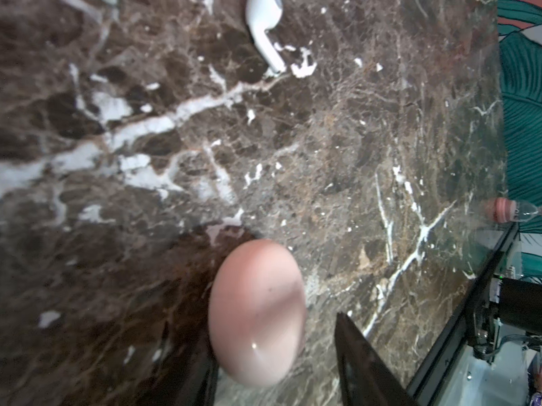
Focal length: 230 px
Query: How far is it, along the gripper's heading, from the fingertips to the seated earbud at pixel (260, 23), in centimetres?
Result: 6.7 cm.
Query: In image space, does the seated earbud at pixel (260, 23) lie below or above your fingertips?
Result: Above.
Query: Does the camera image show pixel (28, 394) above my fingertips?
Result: No.
